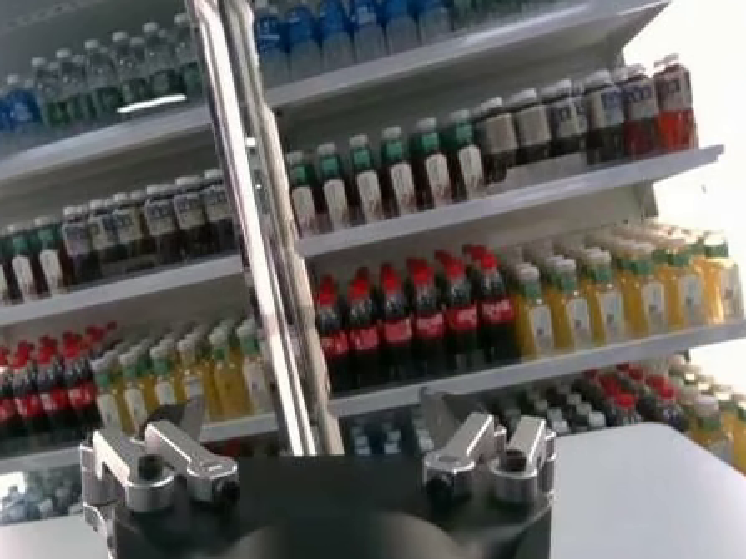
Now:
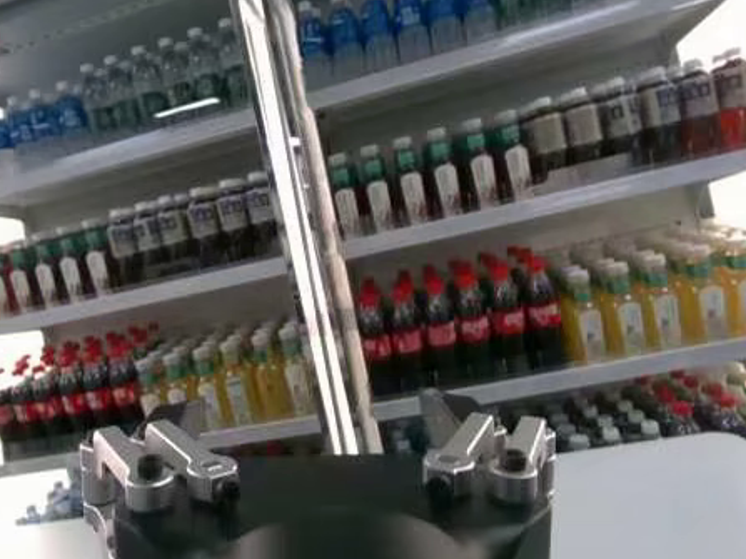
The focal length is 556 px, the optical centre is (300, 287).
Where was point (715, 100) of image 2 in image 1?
[655, 104]
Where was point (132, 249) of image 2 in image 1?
[87, 247]
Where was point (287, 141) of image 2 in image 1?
[243, 140]
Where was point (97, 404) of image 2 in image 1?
[52, 406]
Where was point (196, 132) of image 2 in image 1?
[154, 128]
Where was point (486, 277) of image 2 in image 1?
[441, 275]
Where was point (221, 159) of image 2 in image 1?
[177, 156]
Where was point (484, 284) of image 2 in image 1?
[439, 281]
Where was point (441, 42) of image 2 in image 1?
[396, 42]
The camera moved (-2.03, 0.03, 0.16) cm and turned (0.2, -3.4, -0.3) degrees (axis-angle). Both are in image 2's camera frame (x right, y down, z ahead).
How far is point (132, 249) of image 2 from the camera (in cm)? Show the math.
Match in image 1: (87, 247)
Lens distortion: small
Corrected for the turn = (87, 247) rotated by (-0.2, 3.4, 0.3) degrees = (124, 249)
Disparity in x = 124 - 132 = -8 px, too small to triangulate
Depth ≈ 131.7 cm
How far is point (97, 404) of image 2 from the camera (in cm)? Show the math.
Match in image 1: (52, 406)
Lens distortion: small
Corrected for the turn = (52, 406) rotated by (-0.2, 3.4, 0.3) degrees = (90, 404)
Disparity in x = 90 - 97 = -7 px, too small to triangulate
Depth ≈ 132.4 cm
